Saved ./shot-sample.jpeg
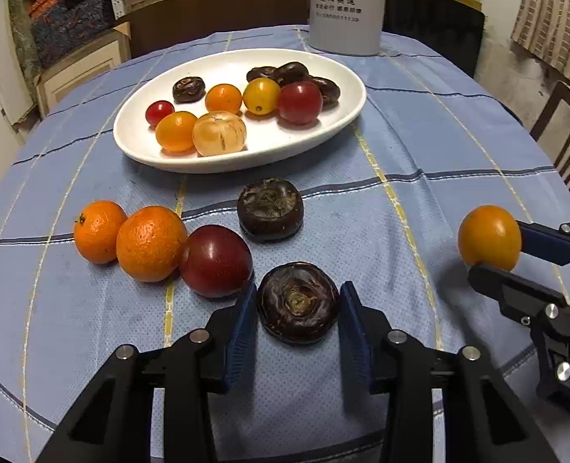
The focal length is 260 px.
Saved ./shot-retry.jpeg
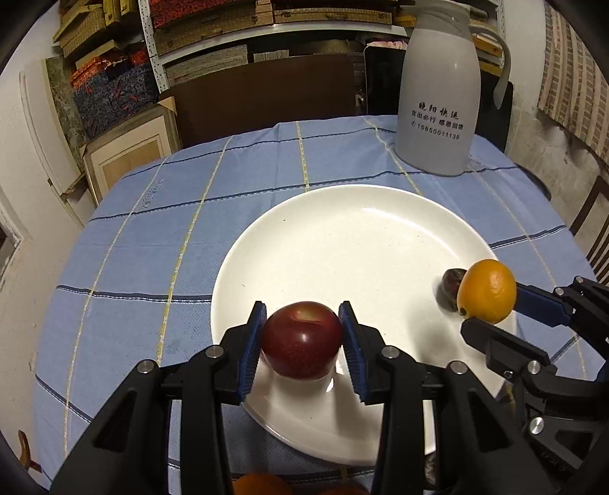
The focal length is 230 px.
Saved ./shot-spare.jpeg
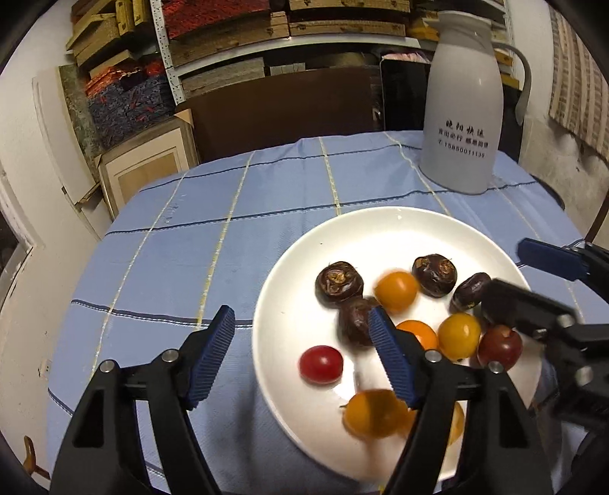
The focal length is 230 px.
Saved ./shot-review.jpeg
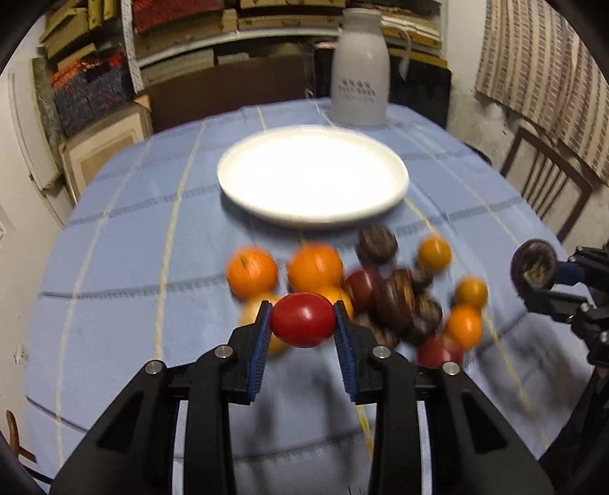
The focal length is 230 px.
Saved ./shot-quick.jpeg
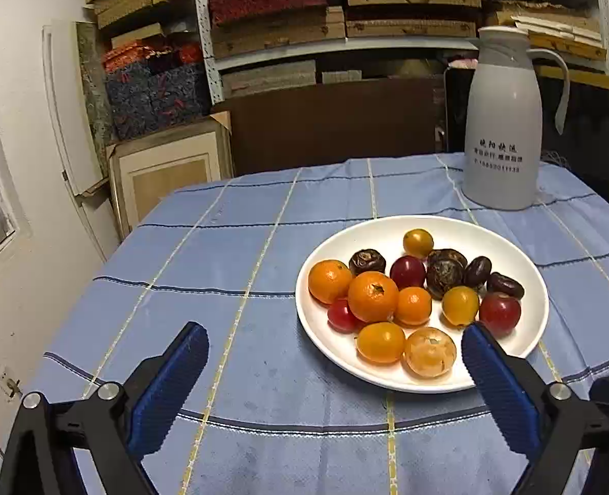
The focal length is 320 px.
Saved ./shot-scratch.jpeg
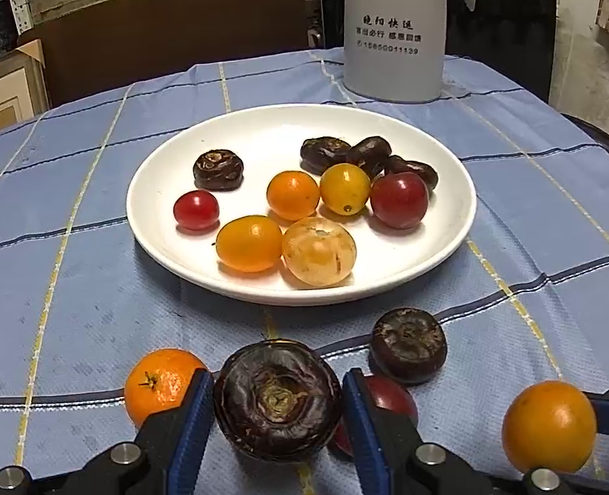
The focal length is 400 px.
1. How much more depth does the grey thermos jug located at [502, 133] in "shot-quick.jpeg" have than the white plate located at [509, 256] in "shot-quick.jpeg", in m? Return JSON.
{"answer_m": 0.073}
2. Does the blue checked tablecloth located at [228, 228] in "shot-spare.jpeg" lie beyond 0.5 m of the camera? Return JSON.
{"answer": false}
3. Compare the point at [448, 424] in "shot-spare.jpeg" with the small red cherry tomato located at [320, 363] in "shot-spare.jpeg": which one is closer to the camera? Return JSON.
{"answer": "point at [448, 424] in \"shot-spare.jpeg\""}
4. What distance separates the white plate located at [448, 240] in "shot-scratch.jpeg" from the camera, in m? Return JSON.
{"answer_m": 0.235}
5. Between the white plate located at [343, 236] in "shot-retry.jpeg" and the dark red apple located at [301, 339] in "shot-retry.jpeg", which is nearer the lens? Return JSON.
{"answer": "dark red apple"}
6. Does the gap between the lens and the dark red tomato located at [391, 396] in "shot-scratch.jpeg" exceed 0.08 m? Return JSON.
{"answer": true}
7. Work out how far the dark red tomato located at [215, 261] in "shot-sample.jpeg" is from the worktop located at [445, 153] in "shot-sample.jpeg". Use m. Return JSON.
{"answer_m": 0.226}
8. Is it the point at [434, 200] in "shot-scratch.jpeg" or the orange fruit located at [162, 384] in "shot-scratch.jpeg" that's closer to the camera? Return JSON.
{"answer": "orange fruit located at [162, 384] in \"shot-scratch.jpeg\""}
